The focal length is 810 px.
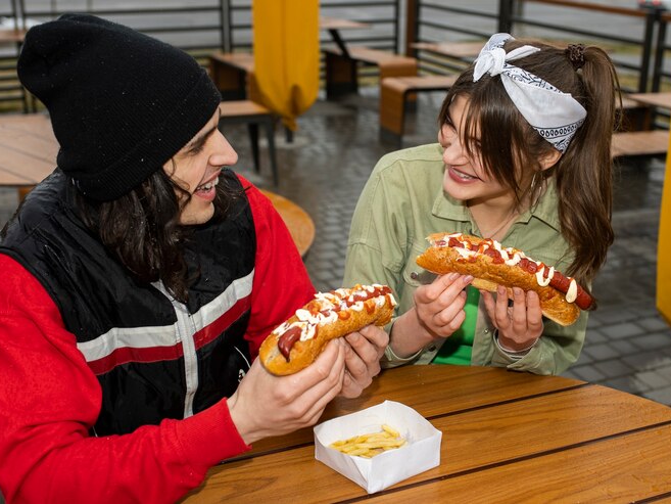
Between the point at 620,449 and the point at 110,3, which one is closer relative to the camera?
the point at 620,449

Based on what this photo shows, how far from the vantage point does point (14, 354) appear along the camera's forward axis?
174 cm

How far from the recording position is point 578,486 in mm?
1932

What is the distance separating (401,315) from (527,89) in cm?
80

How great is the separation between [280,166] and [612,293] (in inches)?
170

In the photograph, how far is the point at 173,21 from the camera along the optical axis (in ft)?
66.2

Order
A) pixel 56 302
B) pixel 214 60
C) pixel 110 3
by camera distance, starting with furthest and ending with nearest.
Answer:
pixel 110 3 → pixel 214 60 → pixel 56 302

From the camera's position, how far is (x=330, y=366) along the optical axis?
6.01ft

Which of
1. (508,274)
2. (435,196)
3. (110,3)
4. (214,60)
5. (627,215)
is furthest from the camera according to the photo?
(110,3)

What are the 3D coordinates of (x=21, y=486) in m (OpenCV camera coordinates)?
(-0.67, 0.50, 1.73)

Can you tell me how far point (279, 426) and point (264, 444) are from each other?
30 centimetres

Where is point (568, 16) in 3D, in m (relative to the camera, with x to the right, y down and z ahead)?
(6.44, -6.50, 22.32)

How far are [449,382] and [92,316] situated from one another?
1.05 m

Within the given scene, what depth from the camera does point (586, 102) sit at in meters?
2.57

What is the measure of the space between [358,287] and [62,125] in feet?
2.78

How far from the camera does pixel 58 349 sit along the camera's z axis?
70.9 inches

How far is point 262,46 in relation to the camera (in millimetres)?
7724

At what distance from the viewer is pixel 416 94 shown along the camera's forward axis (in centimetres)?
1226

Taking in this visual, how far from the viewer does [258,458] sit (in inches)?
79.7

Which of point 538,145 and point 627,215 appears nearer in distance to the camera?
point 538,145

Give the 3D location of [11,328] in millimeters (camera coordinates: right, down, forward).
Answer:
(-702, 166, 1751)

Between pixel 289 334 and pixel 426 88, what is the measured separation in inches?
314

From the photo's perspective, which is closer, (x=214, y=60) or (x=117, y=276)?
(x=117, y=276)
